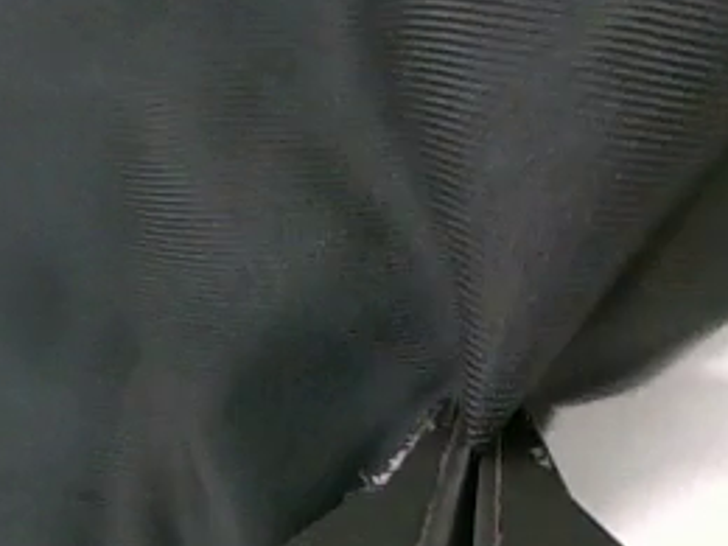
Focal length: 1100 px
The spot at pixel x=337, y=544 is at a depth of 10 cm.
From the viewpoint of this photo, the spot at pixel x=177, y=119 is 19 cm away.
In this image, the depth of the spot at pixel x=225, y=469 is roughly 20 cm.
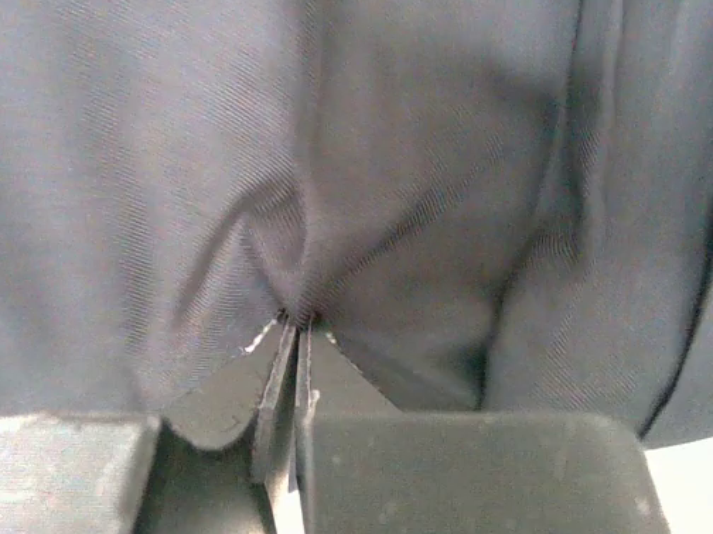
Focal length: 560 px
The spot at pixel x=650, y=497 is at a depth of 3 cm.
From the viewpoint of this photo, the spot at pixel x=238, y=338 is 15 cm away.
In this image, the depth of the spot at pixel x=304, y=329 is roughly 14 cm.
